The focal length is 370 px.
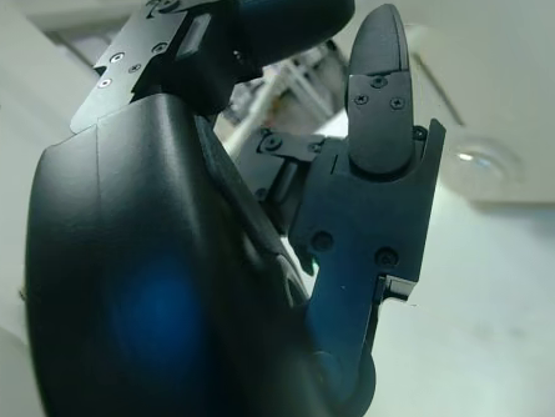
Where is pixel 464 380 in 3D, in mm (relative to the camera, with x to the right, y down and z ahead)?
(93, 85, 180)

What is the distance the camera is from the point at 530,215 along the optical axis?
0.210m

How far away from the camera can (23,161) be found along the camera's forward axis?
269.2cm

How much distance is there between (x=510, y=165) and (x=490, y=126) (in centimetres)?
2.5

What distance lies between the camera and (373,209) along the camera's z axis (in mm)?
79

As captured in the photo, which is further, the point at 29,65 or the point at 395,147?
the point at 29,65

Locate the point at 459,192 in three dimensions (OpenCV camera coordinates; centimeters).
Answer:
(11.7, -1.0, 22.8)

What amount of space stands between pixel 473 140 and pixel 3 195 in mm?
2985

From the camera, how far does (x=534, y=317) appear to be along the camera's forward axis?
0.173 meters

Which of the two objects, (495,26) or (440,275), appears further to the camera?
(440,275)

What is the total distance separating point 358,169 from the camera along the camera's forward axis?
0.082m

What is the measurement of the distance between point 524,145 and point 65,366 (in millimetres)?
199

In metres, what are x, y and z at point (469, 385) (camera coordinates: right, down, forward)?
(0.094, 0.086, 0.177)

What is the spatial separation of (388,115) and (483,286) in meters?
0.165

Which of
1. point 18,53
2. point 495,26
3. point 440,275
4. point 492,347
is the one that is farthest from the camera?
point 18,53

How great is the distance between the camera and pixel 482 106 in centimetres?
17.0

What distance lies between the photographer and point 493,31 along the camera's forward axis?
145 mm

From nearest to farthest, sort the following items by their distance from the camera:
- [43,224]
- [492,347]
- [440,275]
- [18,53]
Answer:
[43,224] → [492,347] → [440,275] → [18,53]

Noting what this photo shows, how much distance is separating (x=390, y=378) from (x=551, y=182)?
0.139 metres

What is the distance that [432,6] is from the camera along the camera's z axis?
15.1 cm

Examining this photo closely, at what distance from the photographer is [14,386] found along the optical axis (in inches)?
86.49

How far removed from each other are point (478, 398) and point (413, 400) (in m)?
0.035

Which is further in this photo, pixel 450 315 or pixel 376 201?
pixel 450 315
